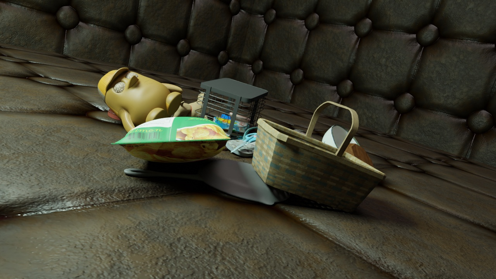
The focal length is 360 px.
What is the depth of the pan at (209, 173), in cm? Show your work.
Opposite edges: (125, 169), (282, 201)
True size: about 31.6 cm
Size in the image = sqrt((282 - 125)^2 + (201 - 169)^2) = 160 px
Distance from the camera = focal length * true size / size in the image = 360 * 31.6 / 160 = 71.1 cm
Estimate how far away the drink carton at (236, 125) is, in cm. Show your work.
Opposite edges: (212, 120), (248, 127)
True size: about 12.8 cm
Size in the image = sqrt((248 - 212)^2 + (127 - 120)^2) = 37 px
Distance from the camera = focal length * true size / size in the image = 360 * 12.8 / 37 = 124.5 cm
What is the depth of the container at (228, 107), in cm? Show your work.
Opposite edges: (202, 105), (263, 105)
True size: about 19.5 cm
Size in the image = 263 - 202 = 61 px
Distance from the camera = focal length * true size / size in the image = 360 * 19.5 / 61 = 115.1 cm
